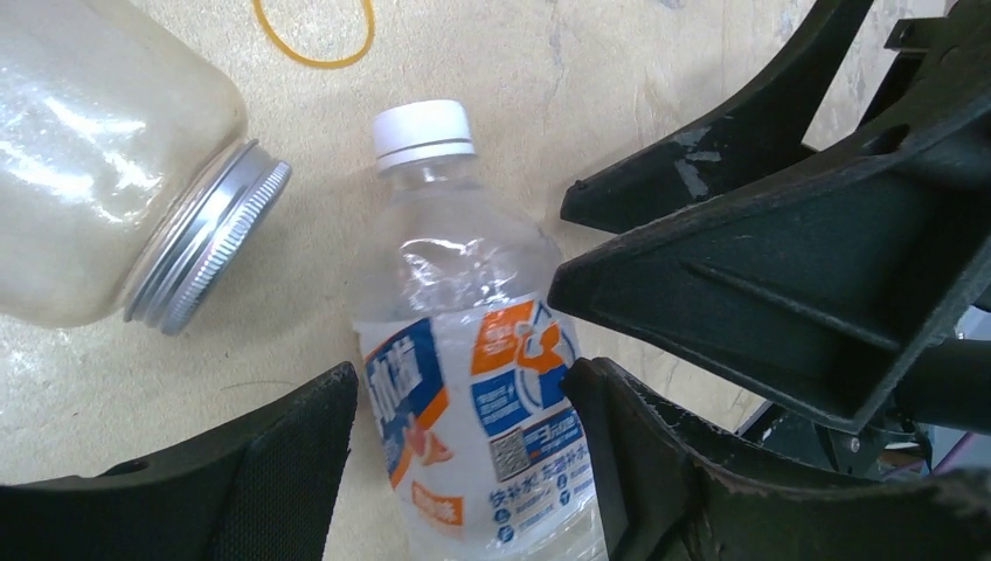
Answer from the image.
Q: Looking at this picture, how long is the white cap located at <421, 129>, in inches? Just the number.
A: 1.1
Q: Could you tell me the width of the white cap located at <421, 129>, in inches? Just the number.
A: 0.6
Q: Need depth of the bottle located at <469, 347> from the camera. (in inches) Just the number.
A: 5.2
